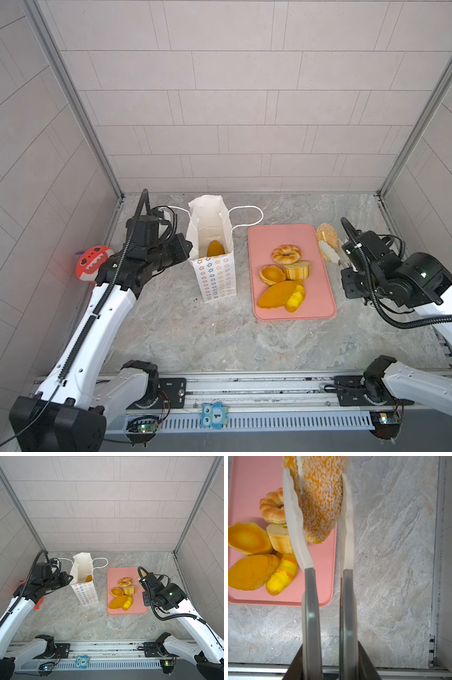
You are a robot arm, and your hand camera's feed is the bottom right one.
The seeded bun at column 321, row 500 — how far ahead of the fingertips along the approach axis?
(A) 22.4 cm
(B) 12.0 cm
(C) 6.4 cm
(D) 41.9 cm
(C)
